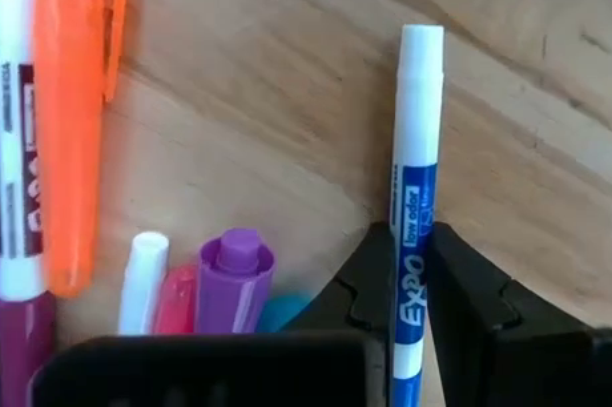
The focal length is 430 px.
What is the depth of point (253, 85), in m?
0.096
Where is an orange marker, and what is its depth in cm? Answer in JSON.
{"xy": [71, 115], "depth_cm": 9.0}
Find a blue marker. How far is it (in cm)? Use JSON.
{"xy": [413, 216], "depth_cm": 9.2}
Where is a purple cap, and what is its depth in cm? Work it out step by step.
Location: (236, 277)
Edge pixels: (197, 278), (270, 284)
Apparent size = √((270 - 197)² + (284 - 278)²) = 73 px
Actual size ≈ 1.7 cm
Distance from the camera = focal length · actual size / apparent size = 430 · 1.7 / 73 = 10.0 cm
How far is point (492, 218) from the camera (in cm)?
10.5
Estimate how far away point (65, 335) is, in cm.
12.5
